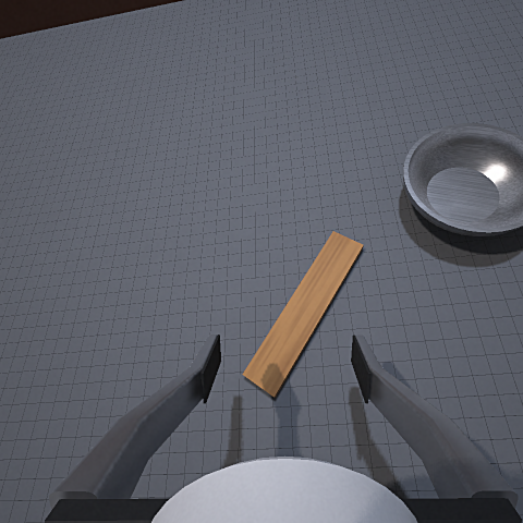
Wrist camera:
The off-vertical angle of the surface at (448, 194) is 90 deg.
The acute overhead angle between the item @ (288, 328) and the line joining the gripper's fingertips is 58 deg.
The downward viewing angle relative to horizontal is 62 deg.
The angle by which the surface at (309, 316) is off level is 0 deg.
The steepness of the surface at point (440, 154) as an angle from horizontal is 41 deg.
